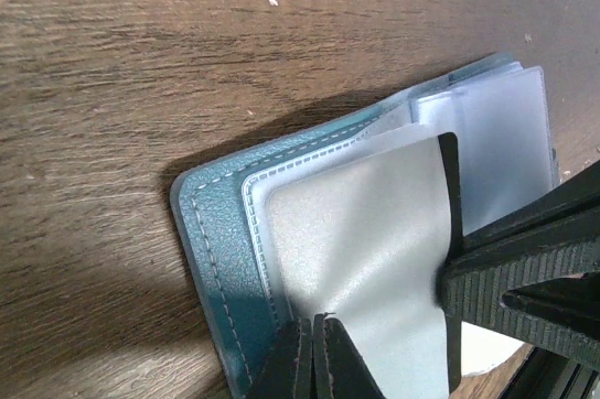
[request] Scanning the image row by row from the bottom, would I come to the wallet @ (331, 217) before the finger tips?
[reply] no
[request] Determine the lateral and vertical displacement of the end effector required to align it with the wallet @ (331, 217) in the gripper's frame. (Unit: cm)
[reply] 0.4cm to the right and 2.4cm up
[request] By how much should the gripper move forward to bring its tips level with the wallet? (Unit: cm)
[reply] 1.4cm
